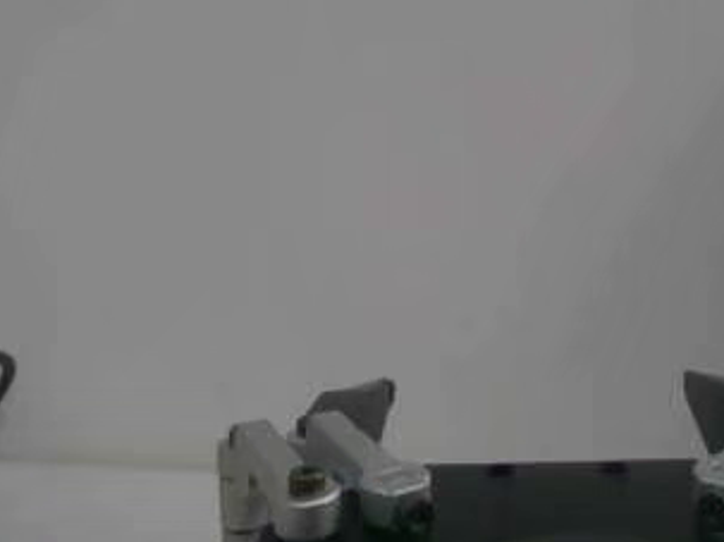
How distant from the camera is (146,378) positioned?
1.772 feet

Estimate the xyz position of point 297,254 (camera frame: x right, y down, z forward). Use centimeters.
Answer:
(-4.0, -1.2, 54.1)

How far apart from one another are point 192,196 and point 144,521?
0.640 feet

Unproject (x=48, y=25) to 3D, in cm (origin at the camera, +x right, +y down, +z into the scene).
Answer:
(-18.5, -15.0, 51.2)

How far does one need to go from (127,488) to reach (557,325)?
298 mm

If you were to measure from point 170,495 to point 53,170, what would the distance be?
208 mm

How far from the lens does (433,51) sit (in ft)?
1.748

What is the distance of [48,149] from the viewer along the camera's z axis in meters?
0.521

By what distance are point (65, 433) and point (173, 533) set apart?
12.6 cm

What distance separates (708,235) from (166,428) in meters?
0.408

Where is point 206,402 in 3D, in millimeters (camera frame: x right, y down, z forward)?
(-97, 84, 545)

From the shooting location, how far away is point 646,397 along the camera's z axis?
586 mm

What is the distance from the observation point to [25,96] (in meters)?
0.517

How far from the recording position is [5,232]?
52.3cm

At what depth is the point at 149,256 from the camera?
53.3cm

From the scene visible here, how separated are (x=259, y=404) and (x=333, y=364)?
0.054 m

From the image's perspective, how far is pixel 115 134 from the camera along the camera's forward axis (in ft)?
1.718

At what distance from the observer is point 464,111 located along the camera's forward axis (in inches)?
21.30
